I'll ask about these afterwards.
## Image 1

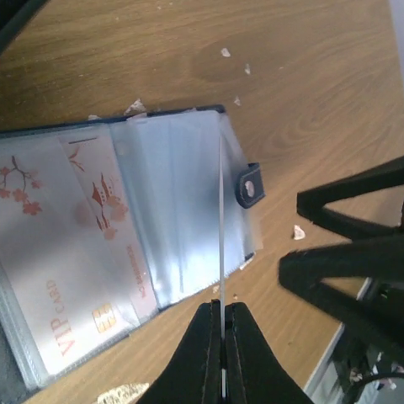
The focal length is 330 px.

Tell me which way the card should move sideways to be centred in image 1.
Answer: right
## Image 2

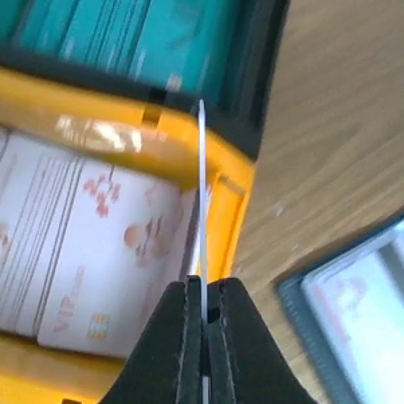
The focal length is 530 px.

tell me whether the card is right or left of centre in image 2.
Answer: left
